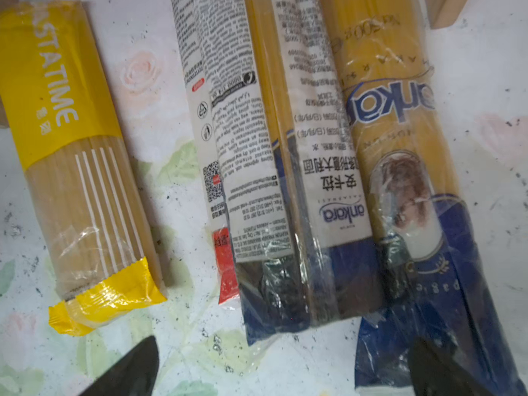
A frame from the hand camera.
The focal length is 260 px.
Query: A robot reported the white label at [257, 211] as the more distant object compared with the yellow-ended pack at [41, 45]. Was that report accurate?
Result: no
Query: If you convert top-origin pixel y to y-up coordinates using y' = height - y, which has the smaller y', the yellow-ended pack at [41, 45] or the white label at [257, 211]?
Result: the white label
Query: Scanning the image like a line of English text, which would you come to first, the white label at [257, 211] or the yellow-ended pack at [41, 45]?
Result: the yellow-ended pack
Query: Which way would a fan aimed from the yellow-ended pack at [41, 45] at the white label at [257, 211] push the air, right or left as seen by the camera?
Result: right
